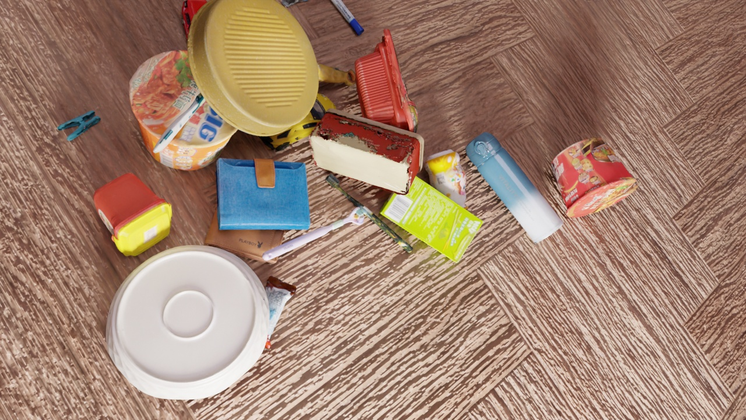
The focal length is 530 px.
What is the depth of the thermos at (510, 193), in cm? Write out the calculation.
Edge pixels: (474, 138), (550, 235)
Actual size across the view ≈ 22.5 cm
Apparent size = sqrt((550 - 474)^2 + (235 - 138)^2) = 123 px
Distance = focal length * actual size / apparent size = 530 * 22.5 / 123 = 97.0 cm
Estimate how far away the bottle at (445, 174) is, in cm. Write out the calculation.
Edge pixels: (443, 151), (461, 207)
Actual size across the view ≈ 10.3 cm
Apparent size = sqrt((461 - 443)^2 + (207 - 151)^2) = 59 px
Distance = focal length * actual size / apparent size = 530 * 10.3 / 59 = 92.5 cm
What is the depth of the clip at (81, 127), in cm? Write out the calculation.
Edge pixels: (67, 140), (99, 117)
Actual size across the view ≈ 5.7 cm
Apparent size = sqrt((99 - 67)^2 + (140 - 117)^2) = 39 px
Distance = focal length * actual size / apparent size = 530 * 5.7 / 39 = 77.5 cm
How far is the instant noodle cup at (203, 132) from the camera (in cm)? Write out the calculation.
Edge pixels: (143, 62), (208, 164)
Actual size across the view ≈ 17.4 cm
Apparent size = sqrt((208 - 143)^2 + (164 - 62)^2) = 121 px
Distance = focal length * actual size / apparent size = 530 * 17.4 / 121 = 76.2 cm
